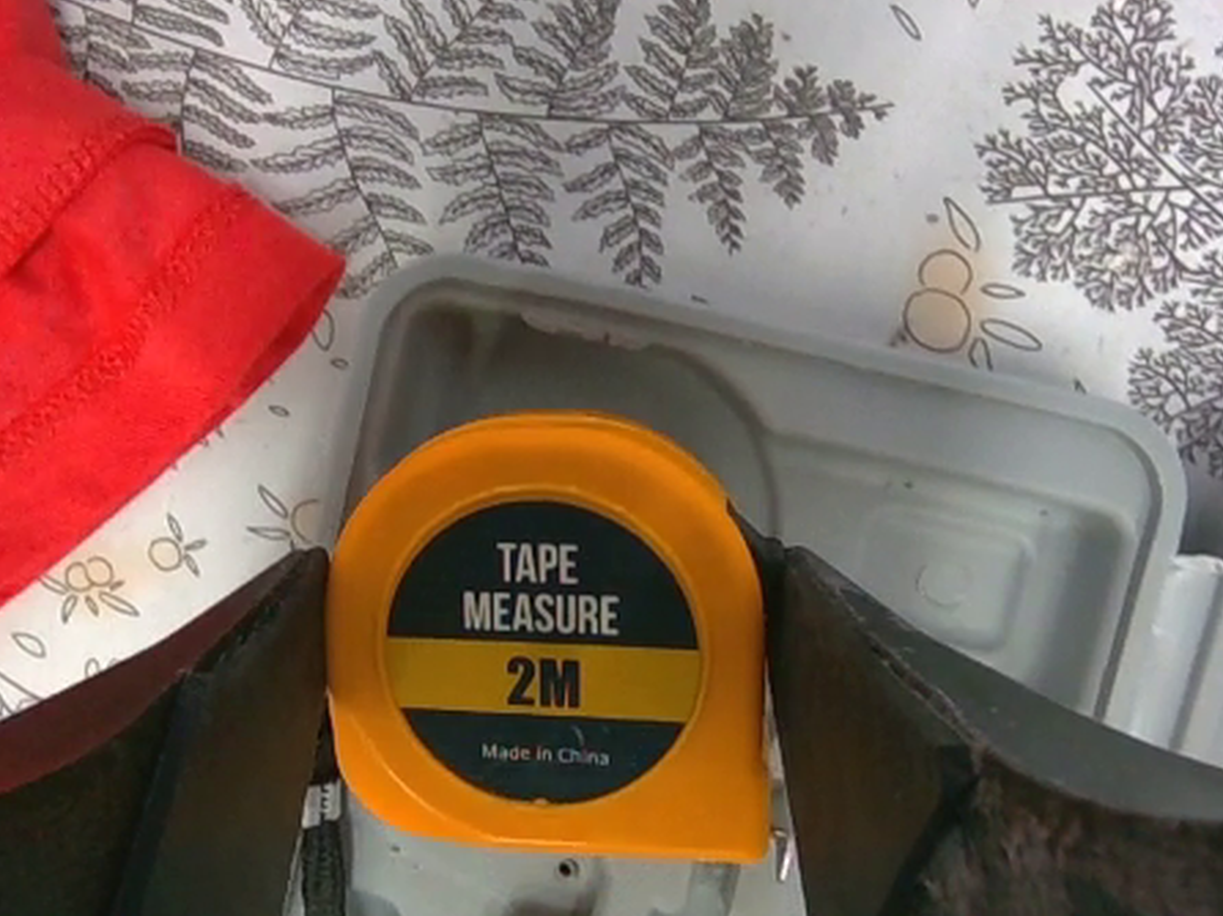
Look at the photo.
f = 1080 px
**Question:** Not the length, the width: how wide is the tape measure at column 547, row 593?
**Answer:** 5.4 centimeters

